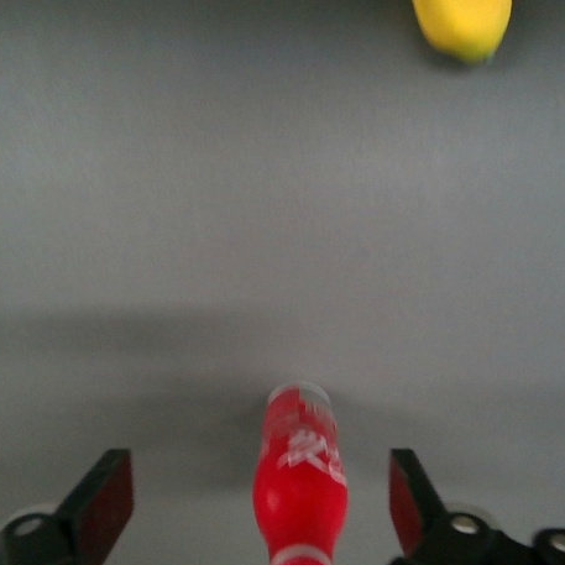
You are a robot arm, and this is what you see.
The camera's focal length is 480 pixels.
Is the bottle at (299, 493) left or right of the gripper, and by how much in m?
0.016m to the right.
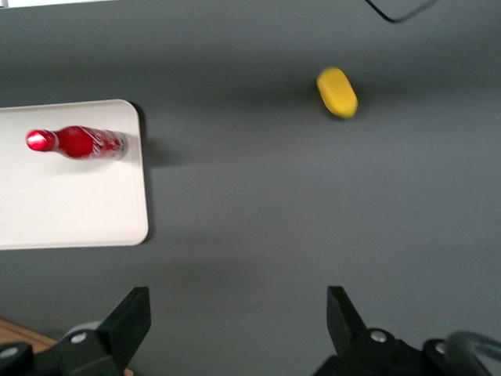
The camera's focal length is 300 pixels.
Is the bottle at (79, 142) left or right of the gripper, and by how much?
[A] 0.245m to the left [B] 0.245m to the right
[A] 0.245m to the left
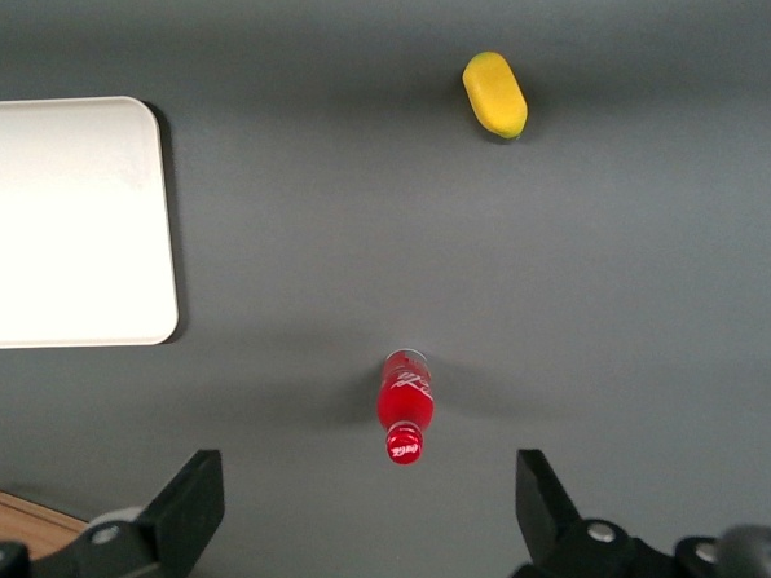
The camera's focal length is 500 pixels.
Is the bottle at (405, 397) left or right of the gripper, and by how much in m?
0.017m to the right.
